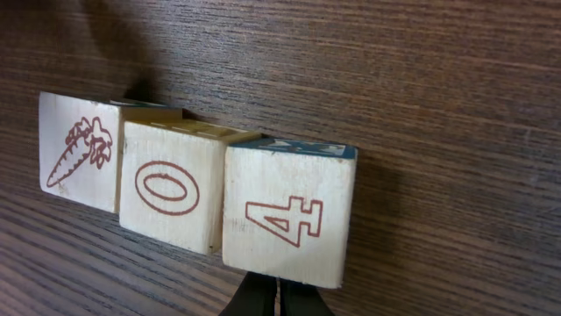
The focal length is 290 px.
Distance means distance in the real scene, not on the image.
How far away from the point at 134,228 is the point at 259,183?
1.54 inches

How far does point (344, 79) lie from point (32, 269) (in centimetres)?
16.9

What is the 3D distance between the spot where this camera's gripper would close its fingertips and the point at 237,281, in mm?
21

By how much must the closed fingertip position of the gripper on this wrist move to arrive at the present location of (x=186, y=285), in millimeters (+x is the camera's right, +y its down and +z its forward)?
(-36, 16, 18)

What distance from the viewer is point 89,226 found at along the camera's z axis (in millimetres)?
123

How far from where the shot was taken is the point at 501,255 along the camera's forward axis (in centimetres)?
8.0

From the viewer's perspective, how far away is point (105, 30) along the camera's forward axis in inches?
4.16

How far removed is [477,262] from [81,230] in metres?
0.151

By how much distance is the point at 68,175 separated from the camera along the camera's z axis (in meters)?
0.081

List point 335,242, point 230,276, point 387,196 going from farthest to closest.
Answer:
point 230,276, point 387,196, point 335,242

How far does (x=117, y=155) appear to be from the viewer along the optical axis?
0.075 metres

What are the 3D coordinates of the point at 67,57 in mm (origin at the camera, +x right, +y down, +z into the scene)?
(-84, -40, 113)

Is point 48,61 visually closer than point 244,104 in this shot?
No

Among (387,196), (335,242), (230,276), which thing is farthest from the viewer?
(230,276)

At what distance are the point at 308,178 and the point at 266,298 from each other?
29 millimetres

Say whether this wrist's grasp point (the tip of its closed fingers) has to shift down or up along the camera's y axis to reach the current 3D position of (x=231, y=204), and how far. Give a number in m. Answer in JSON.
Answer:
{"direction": "up", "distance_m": 0.023}

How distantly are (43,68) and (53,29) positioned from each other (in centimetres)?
1.7

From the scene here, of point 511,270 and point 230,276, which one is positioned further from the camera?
point 230,276

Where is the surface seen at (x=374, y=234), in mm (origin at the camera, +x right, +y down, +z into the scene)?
(30, 24, 89)

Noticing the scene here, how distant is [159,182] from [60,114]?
3.6 cm

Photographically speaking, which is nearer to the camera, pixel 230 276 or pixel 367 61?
pixel 367 61

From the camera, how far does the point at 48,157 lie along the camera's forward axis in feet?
0.269

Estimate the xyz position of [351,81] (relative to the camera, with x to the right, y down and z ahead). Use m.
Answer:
(0.022, -0.022, 0.084)

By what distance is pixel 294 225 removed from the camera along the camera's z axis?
6.4cm

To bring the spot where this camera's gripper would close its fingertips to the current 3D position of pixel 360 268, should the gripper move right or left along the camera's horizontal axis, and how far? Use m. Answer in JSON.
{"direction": "right", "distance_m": 0.027}

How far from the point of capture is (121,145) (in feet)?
0.246

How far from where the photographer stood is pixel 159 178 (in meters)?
0.072
